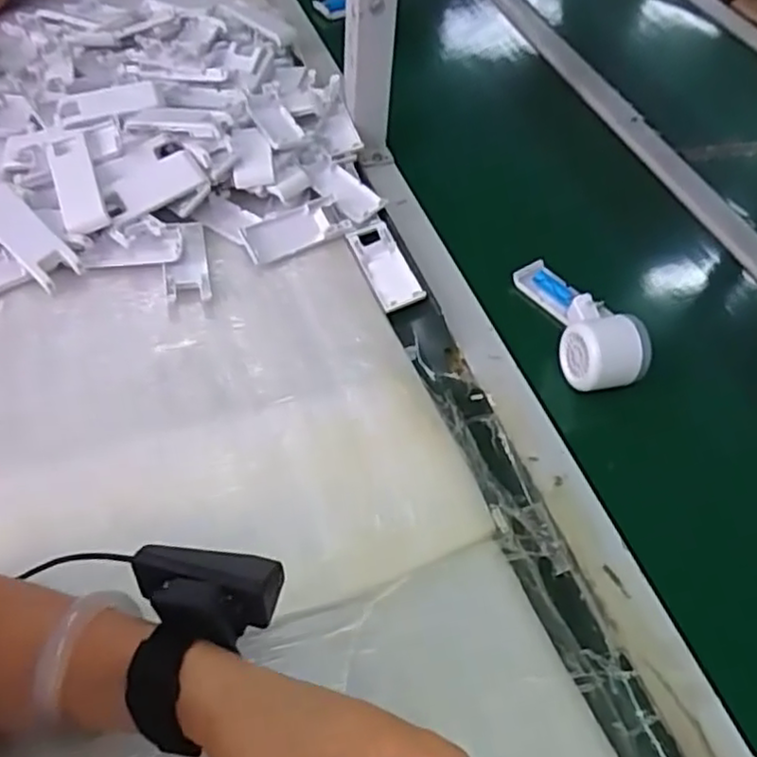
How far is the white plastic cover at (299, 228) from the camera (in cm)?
63.7
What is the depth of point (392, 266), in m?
0.62
